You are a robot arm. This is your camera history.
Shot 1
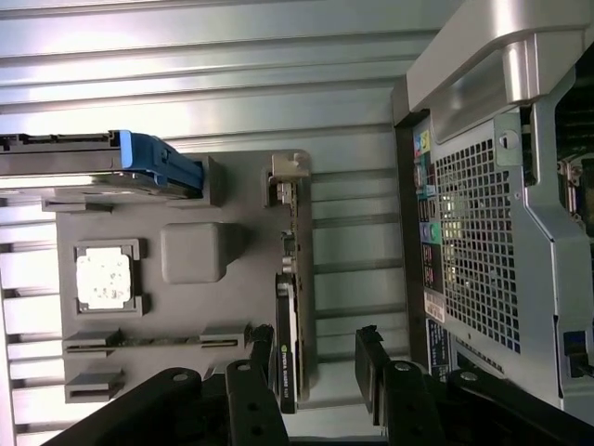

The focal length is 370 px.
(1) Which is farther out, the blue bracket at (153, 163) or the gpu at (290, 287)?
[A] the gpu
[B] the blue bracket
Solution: A
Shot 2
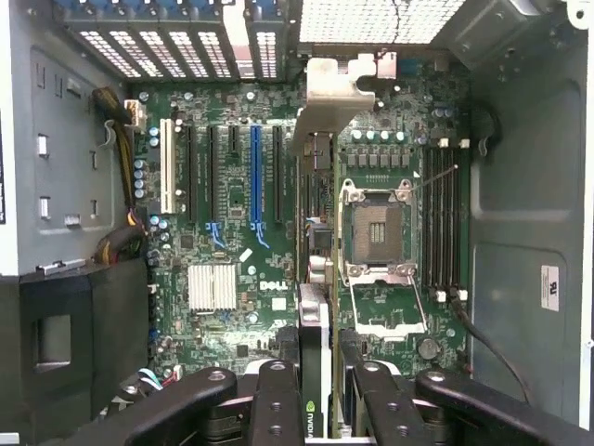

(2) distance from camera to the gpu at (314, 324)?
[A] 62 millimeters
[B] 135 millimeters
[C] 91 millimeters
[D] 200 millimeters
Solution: B
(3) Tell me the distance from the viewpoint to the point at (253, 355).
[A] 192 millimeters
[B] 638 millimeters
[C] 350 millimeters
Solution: C
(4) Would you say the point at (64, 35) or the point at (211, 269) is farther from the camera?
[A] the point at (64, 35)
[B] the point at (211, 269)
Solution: B
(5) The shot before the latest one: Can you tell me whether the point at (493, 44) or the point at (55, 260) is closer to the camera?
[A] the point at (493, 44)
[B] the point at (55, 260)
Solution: A
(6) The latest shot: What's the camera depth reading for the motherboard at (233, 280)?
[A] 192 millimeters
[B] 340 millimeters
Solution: B
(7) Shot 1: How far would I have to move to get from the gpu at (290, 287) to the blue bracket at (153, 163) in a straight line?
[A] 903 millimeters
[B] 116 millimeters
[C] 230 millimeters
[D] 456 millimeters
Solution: B
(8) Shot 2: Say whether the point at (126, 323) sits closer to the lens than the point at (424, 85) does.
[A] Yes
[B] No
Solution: A
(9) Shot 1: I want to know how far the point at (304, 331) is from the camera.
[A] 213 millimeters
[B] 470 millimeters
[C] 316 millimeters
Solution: C
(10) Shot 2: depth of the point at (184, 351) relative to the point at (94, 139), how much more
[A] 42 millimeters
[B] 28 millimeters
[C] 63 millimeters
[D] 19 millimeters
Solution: C
